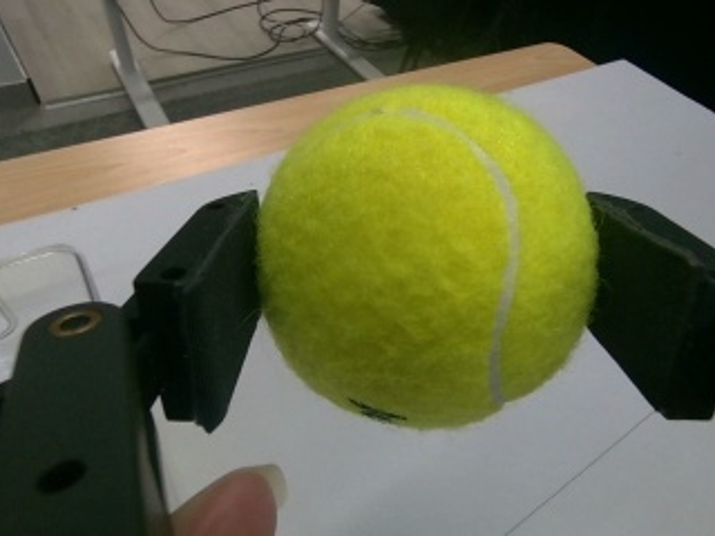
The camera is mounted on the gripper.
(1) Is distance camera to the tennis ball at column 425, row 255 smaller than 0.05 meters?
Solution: No.
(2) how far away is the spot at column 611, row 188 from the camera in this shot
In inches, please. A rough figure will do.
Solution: 15 inches.
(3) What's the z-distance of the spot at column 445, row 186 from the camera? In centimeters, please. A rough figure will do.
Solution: 8 centimeters.
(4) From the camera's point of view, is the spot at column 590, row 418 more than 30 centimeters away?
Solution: No.
